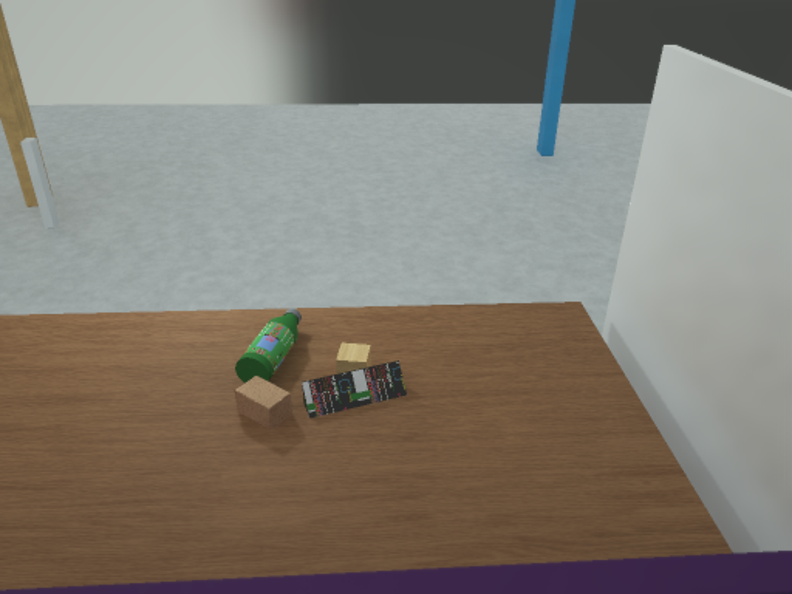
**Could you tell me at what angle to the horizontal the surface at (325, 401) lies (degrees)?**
47 deg.

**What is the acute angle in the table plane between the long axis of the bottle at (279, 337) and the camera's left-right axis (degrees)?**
76 deg.

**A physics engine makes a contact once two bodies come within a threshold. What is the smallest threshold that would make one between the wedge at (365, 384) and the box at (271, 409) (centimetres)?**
2.2 cm.

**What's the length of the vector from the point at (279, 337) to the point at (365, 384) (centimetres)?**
16.9 cm.

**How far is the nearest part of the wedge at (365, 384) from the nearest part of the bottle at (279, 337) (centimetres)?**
6.3 cm.

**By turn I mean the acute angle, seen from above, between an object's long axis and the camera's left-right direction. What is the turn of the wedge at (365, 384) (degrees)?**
21 deg.

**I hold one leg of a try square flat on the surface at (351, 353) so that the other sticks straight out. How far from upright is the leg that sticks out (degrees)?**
2 deg.

